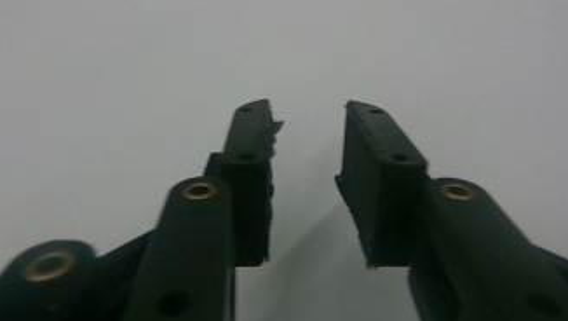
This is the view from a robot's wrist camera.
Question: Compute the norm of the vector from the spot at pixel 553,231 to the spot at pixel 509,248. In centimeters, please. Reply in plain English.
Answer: The straight-line distance between the spot at pixel 553,231 and the spot at pixel 509,248 is 7.1 cm.

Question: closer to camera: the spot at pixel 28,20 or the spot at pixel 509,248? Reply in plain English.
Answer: From the camera's viewpoint, the closer of the spot at pixel 28,20 and the spot at pixel 509,248 is the spot at pixel 509,248.

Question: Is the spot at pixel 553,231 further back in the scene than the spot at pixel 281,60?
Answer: No.

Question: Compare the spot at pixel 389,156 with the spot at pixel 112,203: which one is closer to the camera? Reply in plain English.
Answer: Comparing the spot at pixel 389,156 and the spot at pixel 112,203, the smaller distance from the camera belongs to the spot at pixel 389,156.

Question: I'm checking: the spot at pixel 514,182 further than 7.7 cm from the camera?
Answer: Yes.

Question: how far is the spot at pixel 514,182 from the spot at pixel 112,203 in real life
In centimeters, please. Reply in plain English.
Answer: As the crow flies, the spot at pixel 112,203 to the spot at pixel 514,182 is 14.0 cm.

